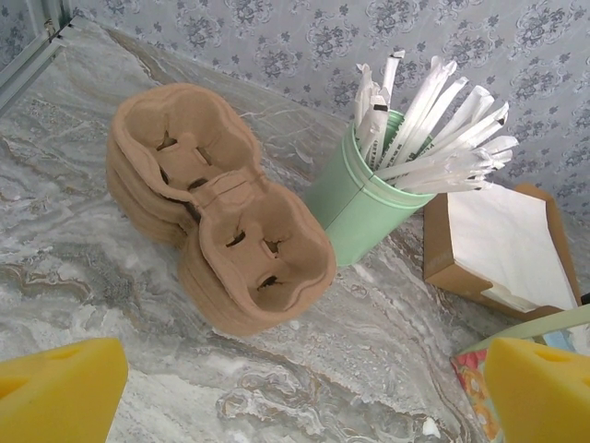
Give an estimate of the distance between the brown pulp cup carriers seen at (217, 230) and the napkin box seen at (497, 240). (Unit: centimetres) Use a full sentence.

The brown pulp cup carriers seen at (217, 230) and the napkin box seen at (497, 240) sit about 40.6 centimetres from each other.

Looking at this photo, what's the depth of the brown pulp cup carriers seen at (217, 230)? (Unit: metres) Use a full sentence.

In camera coordinates, the brown pulp cup carriers seen at (217, 230) has a depth of 0.280 metres.

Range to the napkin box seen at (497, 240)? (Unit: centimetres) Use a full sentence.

From the viewpoint of this photo, the napkin box seen at (497, 240) is 50.1 centimetres away.

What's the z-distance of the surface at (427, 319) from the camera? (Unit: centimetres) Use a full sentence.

The surface at (427, 319) is at a depth of 44.6 centimetres.

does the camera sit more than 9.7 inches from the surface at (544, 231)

yes

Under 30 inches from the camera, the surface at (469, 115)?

yes

